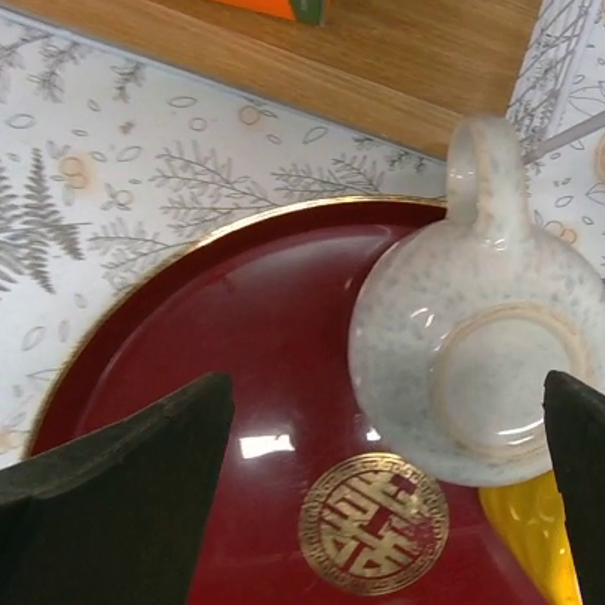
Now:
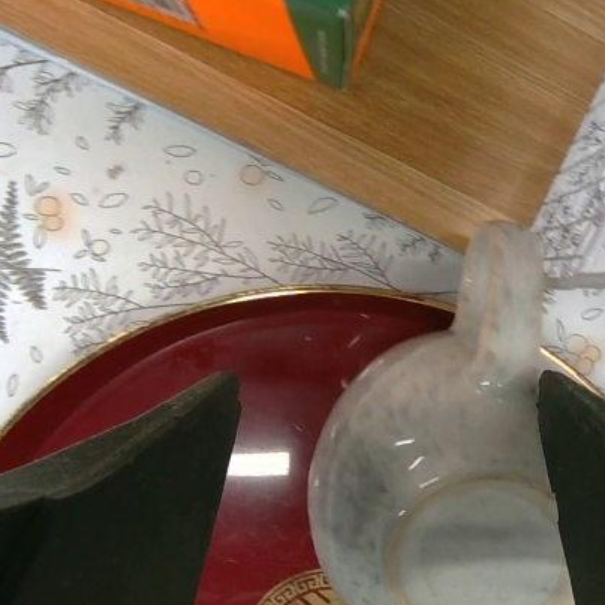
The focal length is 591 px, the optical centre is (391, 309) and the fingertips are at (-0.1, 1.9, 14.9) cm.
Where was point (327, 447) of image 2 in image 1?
[363, 319]
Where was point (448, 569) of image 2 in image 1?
[482, 393]
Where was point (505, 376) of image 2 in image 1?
[504, 230]
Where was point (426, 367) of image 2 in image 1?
[437, 237]
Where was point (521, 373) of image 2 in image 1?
[517, 226]
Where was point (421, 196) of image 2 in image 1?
[402, 113]
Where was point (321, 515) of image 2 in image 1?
[367, 376]
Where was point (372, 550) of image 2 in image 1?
[417, 389]
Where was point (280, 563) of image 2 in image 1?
[324, 455]
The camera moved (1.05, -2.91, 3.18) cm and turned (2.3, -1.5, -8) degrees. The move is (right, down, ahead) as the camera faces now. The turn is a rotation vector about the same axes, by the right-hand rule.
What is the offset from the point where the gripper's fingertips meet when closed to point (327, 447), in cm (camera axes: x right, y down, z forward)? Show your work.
Match in image 1: (363, 319)
Lens distortion: small
Without the rotation = (363, 319) rotated by (-2.3, 1.5, 8) degrees = (376, 340)
Parallax in y = 340 - 447 = -107 px
Pixels from centre = 340 - 309 = 31 px
Depth = (focal length * move down - pixels from centre * move ahead) / parallax = (591 * (-2.91) - 31 * 3.18) / (-107) = (-1719.81 - 98.58) / (-107) = -1818.39 / (-107) = 17.0 cm
Right of the camera = (x - centre x) * depth / focal length = (327 - 391) * 17.0 / 591 = -1.8 cm
Down from the camera = (y - centre y) * depth / focal length = (447 - 309) * 17.0 / 591 = 4.0 cm
Offset = (right, down, depth) - fingertips = (-1.8, 4.0, 17.0) - (-0.1, 1.9, 14.9) = (-1.7, 2.1, 2.1) cm
Is that point where the fingertips would close? no
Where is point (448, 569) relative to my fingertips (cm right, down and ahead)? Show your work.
Match in image 1: (482, 393)
Lens distortion: small
Without the rotation = (482, 393) rotated by (-2.3, 1.5, 8) degrees = (484, 431)
Parallax in y = 431 - 569 = -138 px
Pixels from centre = 431 - 309 = 122 px
Depth = (focal length * move down - pixels from centre * move ahead) / parallax = (591 * (-2.91) - 122 * 3.18) / (-138) = (-1719.81 - 387.96) / (-138) = -2107.77 / (-138) = 15.3 cm
Right of the camera = (x - centre x) * depth / focal length = (448 - 391) * 15.3 / 591 = 1.5 cm
Down from the camera = (y - centre y) * depth / focal length = (569 - 309) * 15.3 / 591 = 6.7 cm
Offset = (right, down, depth) - fingertips = (1.5, 6.7, 15.3) - (-0.1, 1.9, 14.9) = (1.6, 4.8, 0.4) cm
Is that point where the fingertips would close? no
